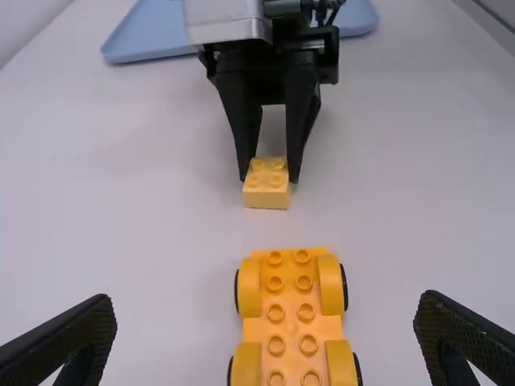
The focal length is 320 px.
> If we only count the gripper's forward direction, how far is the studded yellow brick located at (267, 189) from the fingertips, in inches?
5.3 inches
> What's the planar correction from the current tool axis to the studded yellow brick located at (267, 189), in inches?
right: 0.1 inches, then down: 0.9 inches
